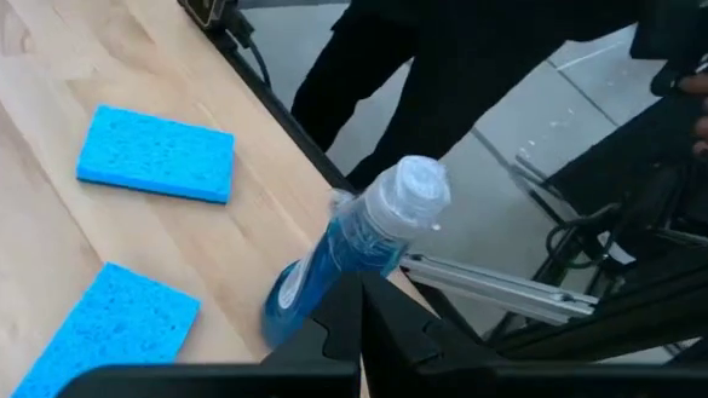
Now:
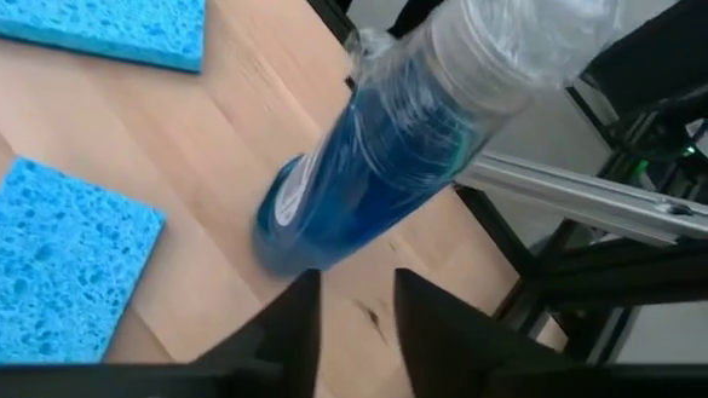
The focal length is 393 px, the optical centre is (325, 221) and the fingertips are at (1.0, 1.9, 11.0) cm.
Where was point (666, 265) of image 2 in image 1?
[563, 338]
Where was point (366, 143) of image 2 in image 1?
[335, 253]
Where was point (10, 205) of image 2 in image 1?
[100, 294]
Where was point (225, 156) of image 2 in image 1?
[242, 262]
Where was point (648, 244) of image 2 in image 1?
[552, 325]
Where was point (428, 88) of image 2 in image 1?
[365, 225]
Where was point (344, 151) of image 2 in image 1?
[323, 258]
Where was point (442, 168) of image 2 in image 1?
[379, 267]
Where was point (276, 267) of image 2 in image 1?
[277, 339]
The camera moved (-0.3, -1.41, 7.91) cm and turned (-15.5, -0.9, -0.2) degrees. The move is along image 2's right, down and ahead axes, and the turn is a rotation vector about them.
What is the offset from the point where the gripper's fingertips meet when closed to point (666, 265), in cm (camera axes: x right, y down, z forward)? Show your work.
Same point in image 1: (563, 338)
Lens distortion: small
Without the rotation = (563, 338) rotated by (15.5, 0.9, 0.2) degrees = (561, 230)
Disparity in x = 561 - 666 = -105 px
Pixels from centre = 561 - 325 = 236 px
Depth = (focal length * move right - pixels from centre * move ahead) / disparity = (393 * (-0.3) - 236 * 7.91) / (-105) = (-117.9 - 1866.76) / (-105) = -1984.66 / (-105) = 18.9 cm
Right of the camera ≈ 16.6 cm
Down from the camera ≈ 2.2 cm
Offset = (right, down, depth) - fingertips = (16.6, 2.2, 18.9) - (1.0, 1.9, 11.0) = (15.6, 0.3, 7.9) cm
Would closing now pinch that exact spot? no
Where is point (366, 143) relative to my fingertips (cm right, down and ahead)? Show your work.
Same point in image 1: (335, 253)
Lens distortion: small
Without the rotation = (335, 253) rotated by (15.5, 0.9, 0.2) degrees = (341, 146)
Disparity in x = 341 - 366 = -25 px
Pixels from centre = 341 - 325 = 16 px
Depth = (focal length * move right - pixels from centre * move ahead) / disparity = (393 * (-0.3) - 16 * 7.91) / (-25) = (-117.9 - 126.56) / (-25) = -244.46 / (-25) = 9.8 cm
Right of the camera = (x - centre x) * depth / focal length = (366 - 325) * 9.8 / 393 = 1.0 cm
Down from the camera = (y - centre y) * depth / focal length = (143 - 221) * 9.8 / 393 = -1.9 cm
Offset = (right, down, depth) - fingertips = (1.0, -1.9, 9.8) - (1.0, 1.9, 11.0) = (0.0, -3.8, -1.2) cm
Would closing now pinch that exact spot? no
